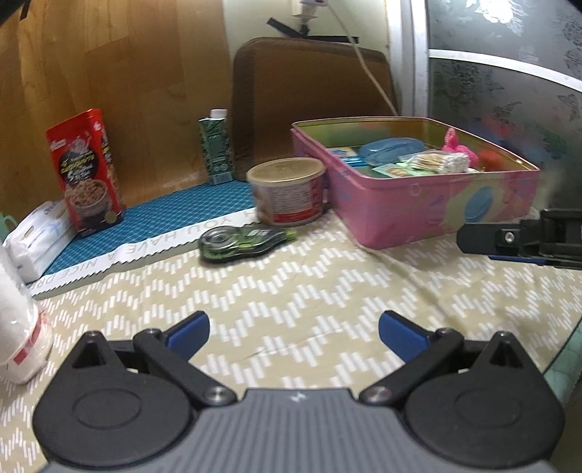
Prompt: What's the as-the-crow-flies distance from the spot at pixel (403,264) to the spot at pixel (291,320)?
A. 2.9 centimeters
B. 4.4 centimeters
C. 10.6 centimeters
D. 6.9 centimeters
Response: C. 10.6 centimeters

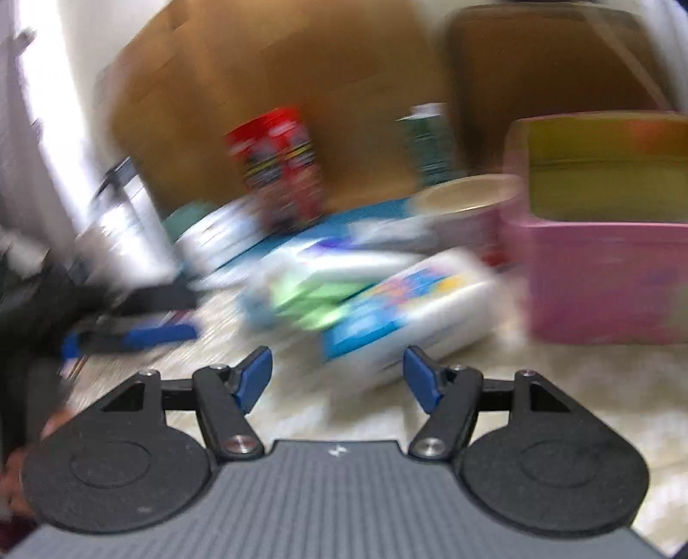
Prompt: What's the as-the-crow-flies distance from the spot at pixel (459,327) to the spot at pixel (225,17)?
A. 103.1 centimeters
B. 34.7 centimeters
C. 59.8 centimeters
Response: C. 59.8 centimeters

